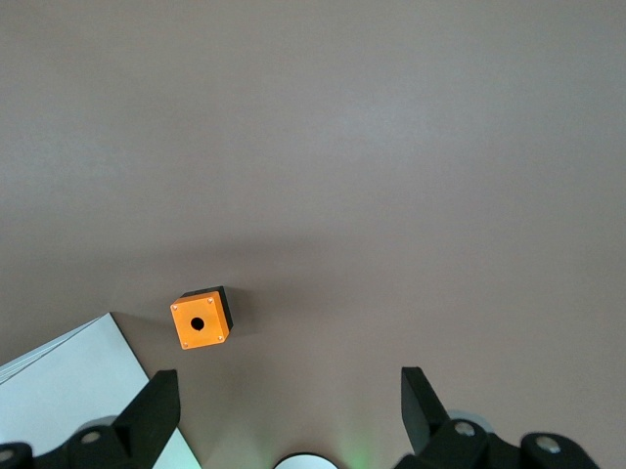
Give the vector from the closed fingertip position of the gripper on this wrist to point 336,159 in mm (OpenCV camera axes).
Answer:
(46, -184, 452)

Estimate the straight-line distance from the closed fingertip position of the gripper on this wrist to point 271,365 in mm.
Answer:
553

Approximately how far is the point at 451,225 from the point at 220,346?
45.5 centimetres

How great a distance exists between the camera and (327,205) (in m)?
0.630

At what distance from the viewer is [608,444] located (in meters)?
0.694

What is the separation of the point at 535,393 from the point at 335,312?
0.396 meters

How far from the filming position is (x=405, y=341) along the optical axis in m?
0.669

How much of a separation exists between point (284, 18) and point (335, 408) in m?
0.672

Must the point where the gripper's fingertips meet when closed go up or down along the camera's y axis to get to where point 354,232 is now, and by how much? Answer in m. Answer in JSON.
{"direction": "up", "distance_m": 0.066}

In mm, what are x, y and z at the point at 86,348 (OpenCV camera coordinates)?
(-348, 171, 571)

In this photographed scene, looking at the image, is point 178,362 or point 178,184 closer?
point 178,184

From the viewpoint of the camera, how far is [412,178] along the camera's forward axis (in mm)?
618

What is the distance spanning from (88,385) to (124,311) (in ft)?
0.502

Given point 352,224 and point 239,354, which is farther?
point 239,354

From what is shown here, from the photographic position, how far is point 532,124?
23.52 inches

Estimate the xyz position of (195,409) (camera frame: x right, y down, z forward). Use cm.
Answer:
(-22.5, 32.6, 70.4)

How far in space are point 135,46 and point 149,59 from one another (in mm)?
28

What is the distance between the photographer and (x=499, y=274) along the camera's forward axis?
2.108ft

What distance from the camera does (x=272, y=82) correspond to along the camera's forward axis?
0.597 meters

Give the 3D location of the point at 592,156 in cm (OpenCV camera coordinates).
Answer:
(44.6, -12.8, 60.4)

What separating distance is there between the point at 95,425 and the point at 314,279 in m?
0.546

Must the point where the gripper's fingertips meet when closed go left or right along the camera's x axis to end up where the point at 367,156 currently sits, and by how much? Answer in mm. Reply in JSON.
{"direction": "right", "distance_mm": 95}

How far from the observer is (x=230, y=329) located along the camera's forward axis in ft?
2.166

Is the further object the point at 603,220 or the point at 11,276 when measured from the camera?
the point at 11,276

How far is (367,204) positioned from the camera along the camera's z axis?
2.059 feet
